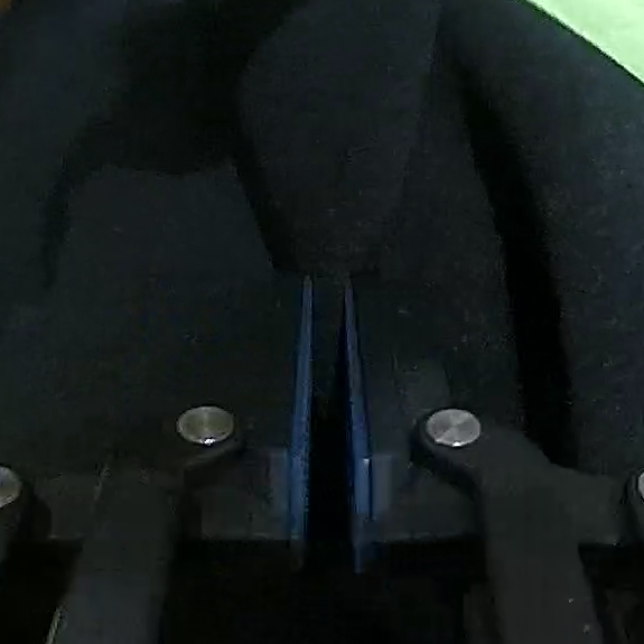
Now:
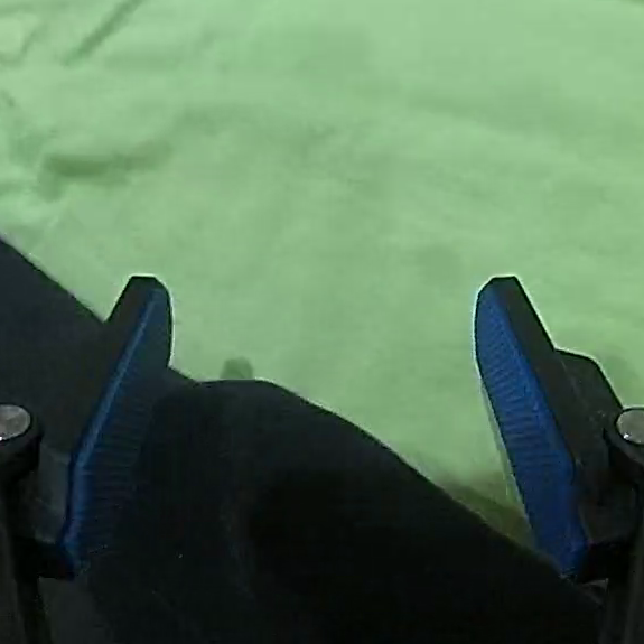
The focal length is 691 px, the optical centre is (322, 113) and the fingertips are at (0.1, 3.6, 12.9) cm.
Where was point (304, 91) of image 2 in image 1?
out of view
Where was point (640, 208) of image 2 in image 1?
out of view
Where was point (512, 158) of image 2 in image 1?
out of view
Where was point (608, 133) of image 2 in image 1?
out of view
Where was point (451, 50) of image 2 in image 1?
out of view
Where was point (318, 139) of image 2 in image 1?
[612, 25]
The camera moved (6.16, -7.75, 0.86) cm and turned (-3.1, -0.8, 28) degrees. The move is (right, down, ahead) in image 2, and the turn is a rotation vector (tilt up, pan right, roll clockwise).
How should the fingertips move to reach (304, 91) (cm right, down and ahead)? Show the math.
Match in image 1: out of view, so can't triangulate
Depth by eye ≈ 18.4 cm
Right of the camera = (x − centre x) × depth / focal length = (304 − 322) × 18.4 / 691 = -0.5 cm
Down from the camera = (y − centre y) × depth / focal length = (91 − 113) × 18.4 / 691 = -0.6 cm
From the fingertips = (right, down, depth) − fingertips = (-0.5, -0.6, 18.4) − (0.1, 3.6, 12.9) = (-0.6, -4.2, 5.5) cm
If I closed now, would that point be between the fingertips? no
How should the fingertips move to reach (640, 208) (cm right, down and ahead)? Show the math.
Match in image 1: out of view, so can't triangulate
Depth by eye ≈ 13.2 cm
Right of the camera ≈ 6.6 cm
Down from the camera ≈ 2.0 cm
From the fingertips = (right, down, depth) − fingertips = (6.6, 2.0, 13.2) − (0.1, 3.6, 12.9) = (6.5, -1.6, 0.3) cm
If I closed now, would that point be between the fingertips? no
